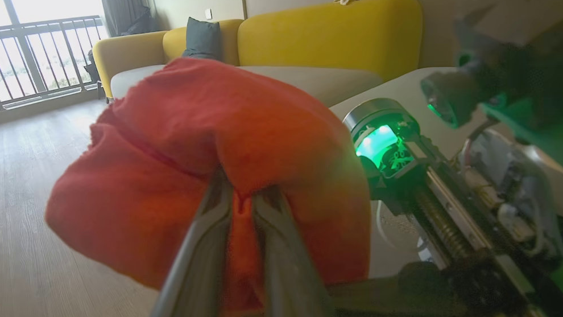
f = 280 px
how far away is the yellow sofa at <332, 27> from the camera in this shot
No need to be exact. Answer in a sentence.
The depth at the yellow sofa at <332, 27> is 4 feet.
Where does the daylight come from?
The window at upper left
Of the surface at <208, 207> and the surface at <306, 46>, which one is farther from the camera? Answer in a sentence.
Of the surface at <306, 46> and the surface at <208, 207>, the camera is farther from the surface at <306, 46>.
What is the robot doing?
It is holding up a red cloth item in its gripper.
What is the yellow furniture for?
Sitting on
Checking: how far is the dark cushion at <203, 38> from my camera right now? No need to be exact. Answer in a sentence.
Along the camera's viewing axis, the dark cushion at <203, 38> is 6 feet out.
